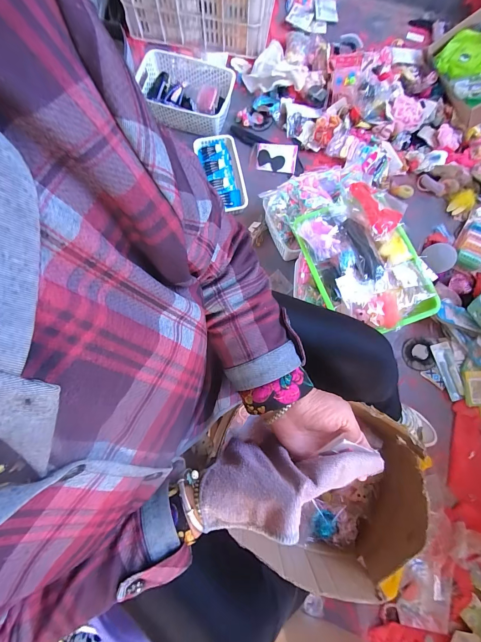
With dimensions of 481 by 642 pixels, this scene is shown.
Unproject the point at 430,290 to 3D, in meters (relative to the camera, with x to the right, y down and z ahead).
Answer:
(0.410, -0.066, 0.618)

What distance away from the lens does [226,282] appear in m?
0.310

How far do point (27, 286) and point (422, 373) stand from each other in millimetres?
938

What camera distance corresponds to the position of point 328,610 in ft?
2.334

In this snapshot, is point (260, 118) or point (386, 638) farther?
point (260, 118)

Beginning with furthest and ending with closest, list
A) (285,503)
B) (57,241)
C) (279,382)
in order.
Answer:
1. (279,382)
2. (285,503)
3. (57,241)

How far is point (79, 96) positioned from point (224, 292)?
0.660ft

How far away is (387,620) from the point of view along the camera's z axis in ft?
2.305

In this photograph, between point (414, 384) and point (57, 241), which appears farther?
point (414, 384)

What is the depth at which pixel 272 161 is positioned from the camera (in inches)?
36.96

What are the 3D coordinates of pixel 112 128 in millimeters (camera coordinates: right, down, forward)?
(-63, -94, 140)

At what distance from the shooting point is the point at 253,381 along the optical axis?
312mm

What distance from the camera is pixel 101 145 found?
0.448ft

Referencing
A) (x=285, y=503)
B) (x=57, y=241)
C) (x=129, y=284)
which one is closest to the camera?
(x=57, y=241)

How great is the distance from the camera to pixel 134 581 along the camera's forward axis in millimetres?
263

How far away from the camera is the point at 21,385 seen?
0.405ft

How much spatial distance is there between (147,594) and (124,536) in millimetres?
154

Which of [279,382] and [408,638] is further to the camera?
[408,638]

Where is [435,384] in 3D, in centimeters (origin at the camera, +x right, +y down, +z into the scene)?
(55.3, 18.0, 81.1)

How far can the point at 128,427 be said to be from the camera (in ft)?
0.698

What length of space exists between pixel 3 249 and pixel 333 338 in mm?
396

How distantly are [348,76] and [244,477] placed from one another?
3.814 feet

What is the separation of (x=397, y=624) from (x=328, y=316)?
0.819m
